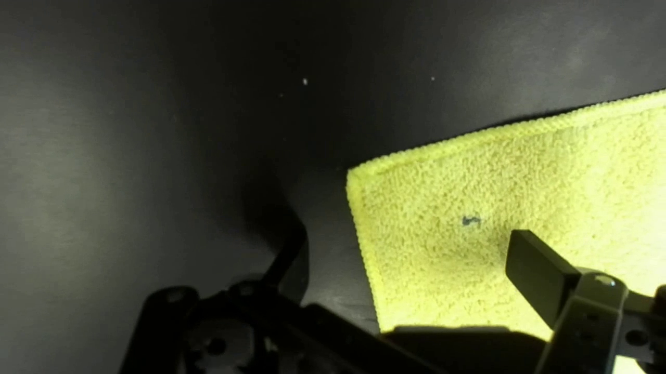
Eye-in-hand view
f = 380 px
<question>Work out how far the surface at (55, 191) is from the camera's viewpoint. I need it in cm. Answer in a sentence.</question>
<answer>The surface at (55, 191) is at a depth of 13.4 centimetres.</answer>
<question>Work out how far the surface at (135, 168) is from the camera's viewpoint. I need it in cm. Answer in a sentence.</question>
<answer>The surface at (135, 168) is at a depth of 13.5 centimetres.</answer>
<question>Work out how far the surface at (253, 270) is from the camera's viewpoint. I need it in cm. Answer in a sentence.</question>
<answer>The surface at (253, 270) is at a depth of 15.6 centimetres.</answer>
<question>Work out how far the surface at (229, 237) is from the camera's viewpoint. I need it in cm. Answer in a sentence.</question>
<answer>The surface at (229, 237) is at a depth of 14.9 centimetres.</answer>
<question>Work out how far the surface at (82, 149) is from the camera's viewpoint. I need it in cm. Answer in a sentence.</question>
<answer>The surface at (82, 149) is at a depth of 13.0 centimetres.</answer>
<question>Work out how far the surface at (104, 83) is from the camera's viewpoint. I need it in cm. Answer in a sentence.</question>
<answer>The surface at (104, 83) is at a depth of 12.3 centimetres.</answer>
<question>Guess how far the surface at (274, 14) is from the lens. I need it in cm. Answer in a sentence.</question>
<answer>In this image, the depth of the surface at (274, 14) is roughly 12.2 centimetres.</answer>
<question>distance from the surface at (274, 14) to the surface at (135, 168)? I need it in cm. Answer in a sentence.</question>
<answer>A straight line from the surface at (274, 14) to the surface at (135, 168) would be 7.2 centimetres long.</answer>
